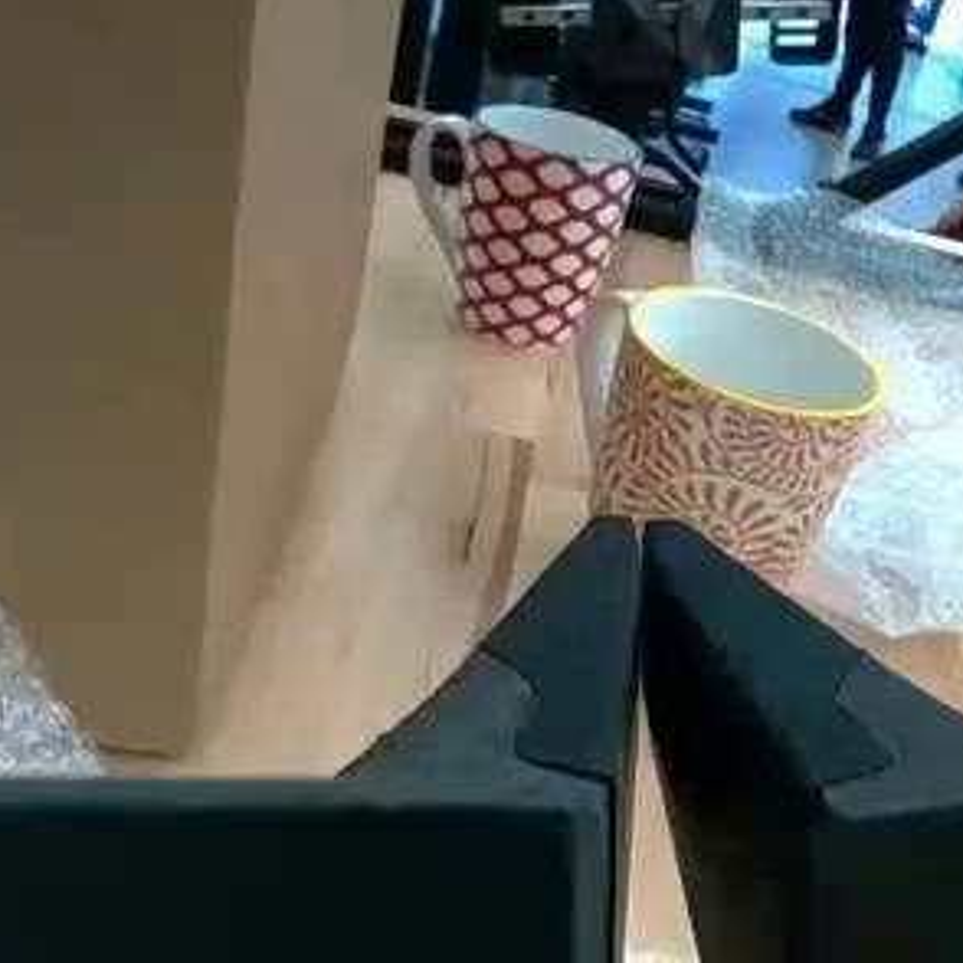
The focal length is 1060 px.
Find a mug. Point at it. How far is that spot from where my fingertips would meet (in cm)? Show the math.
Where the fingertips would meet: at (651, 570), depth ≈ 11.0 cm
Mug: at (532, 230), depth ≈ 49.3 cm
Ahead = object depth - fingertip depth = 49.3 - 11.0 = 38.3 cm
Right of the fingertips ≈ -2.0 cm
Down from the fingertips ≈ -9.1 cm
Straight-line distance = sqrt(ahead^2 + right^2 + down^2) = sqrt(38.3^2 + (-2.0)^2 + (-9.1)^2) = 39.4 cm
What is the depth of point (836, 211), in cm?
82.6
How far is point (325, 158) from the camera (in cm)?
29.3
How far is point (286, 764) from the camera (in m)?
0.27
